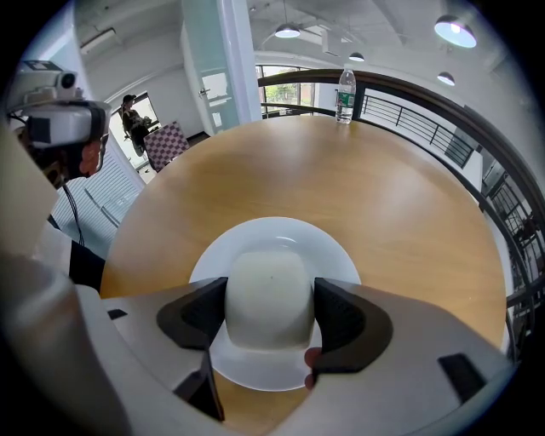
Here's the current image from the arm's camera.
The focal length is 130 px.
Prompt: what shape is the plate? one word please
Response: round

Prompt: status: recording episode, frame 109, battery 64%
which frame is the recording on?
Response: the recording is on frame 109.

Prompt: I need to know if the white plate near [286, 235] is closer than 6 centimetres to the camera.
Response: nope

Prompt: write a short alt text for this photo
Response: a gripper reaches over a wooden table in a bright room with railings and hanging lamps.

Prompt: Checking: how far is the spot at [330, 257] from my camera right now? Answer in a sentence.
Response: In this image, the depth of the spot at [330, 257] is roughly 11.3 centimetres.

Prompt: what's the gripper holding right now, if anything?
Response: a white, rounded block-like object

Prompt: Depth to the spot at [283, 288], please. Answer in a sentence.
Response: By my estimate, the spot at [283, 288] is 7.3 centimetres from the camera.

